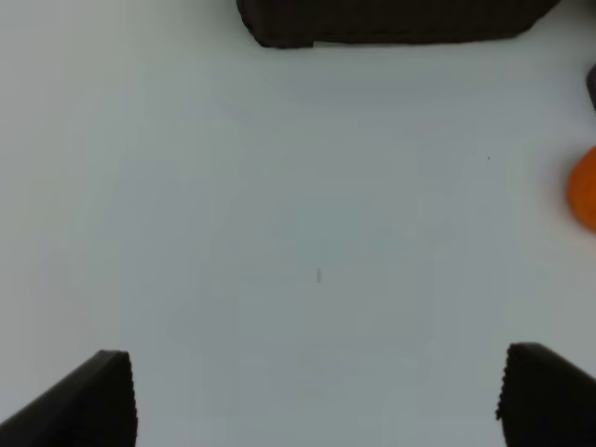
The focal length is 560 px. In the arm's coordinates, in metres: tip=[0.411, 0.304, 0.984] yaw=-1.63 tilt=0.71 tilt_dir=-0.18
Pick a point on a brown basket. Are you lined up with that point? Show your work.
Brown basket: pixel (391, 21)
Going straight down, the gripper lands at: (266, 391)
Error right in the picture ~ 0.094 m
Error up in the picture ~ 0.276 m
Picture right, in the arm's axes = (cos(yaw), sin(yaw)) = (cos(-1.63), sin(-1.63)) = (-0.059, -0.998)
Picture up, in the arm's axes = (-sin(yaw), cos(yaw)) = (0.998, -0.059)
Move = error right * picture right + error up * picture up = 0.094 * (-0.059, -0.998) + 0.276 * (0.998, -0.059) = (0.270, -0.110) m
New position = tip + move = (0.411, 0.304) + (0.270, -0.110) = (0.681, 0.194) m
Length of the move = sqrt(0.270**2 + (-0.110)**2) = 0.292 m
Lined up (within 0.02 m)? 0.292 >= 0.02, so no
